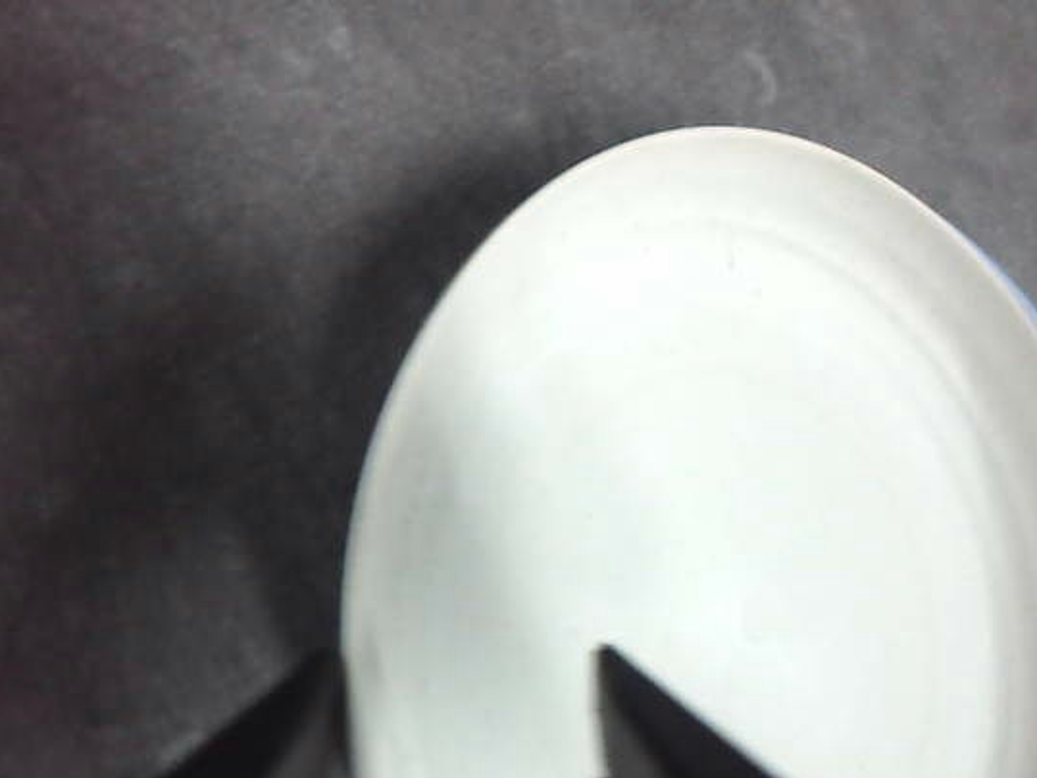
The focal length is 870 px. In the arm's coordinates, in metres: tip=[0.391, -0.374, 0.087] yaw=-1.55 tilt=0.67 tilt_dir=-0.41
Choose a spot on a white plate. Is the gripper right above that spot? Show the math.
White plate: at (726, 422)
Where the gripper would land: (414, 675)
Error right in the picture: about 0.075 m
Error up in the picture: about 0.055 m
Picture right, in the arm's axes = (cos(yaw), sin(yaw)) = (cos(-1.55), sin(-1.55)) = (0.021, -1.000)
Picture up, in the arm's axes = (-sin(yaw), cos(yaw)) = (1.000, 0.021)
Move = error right * picture right + error up * picture up = 0.075 * (0.021, -1.000) + 0.055 * (1.000, 0.021) = (0.057, -0.074) m
Target = tip + move = (0.391, -0.374) + (0.057, -0.074) = (0.448, -0.448) m
Length of the move = sqrt(0.057^2 + (-0.074)^2) = 0.093 m
Lined up (within 0.02 m)? 0.093 >= 0.02, so no
